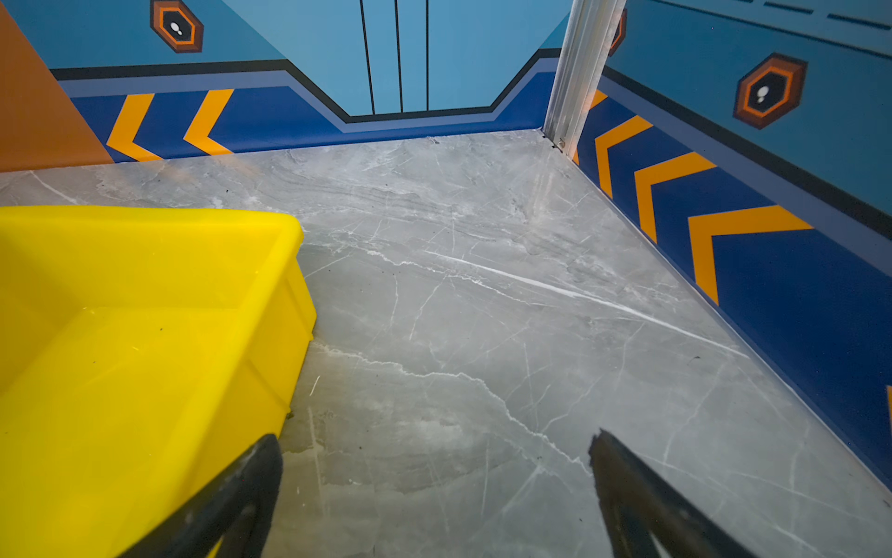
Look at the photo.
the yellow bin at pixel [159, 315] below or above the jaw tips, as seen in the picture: above
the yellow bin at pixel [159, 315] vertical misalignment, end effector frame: down by 2.7 cm
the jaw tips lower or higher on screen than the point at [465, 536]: higher
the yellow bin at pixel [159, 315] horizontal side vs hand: left
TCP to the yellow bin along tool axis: 11.0 cm
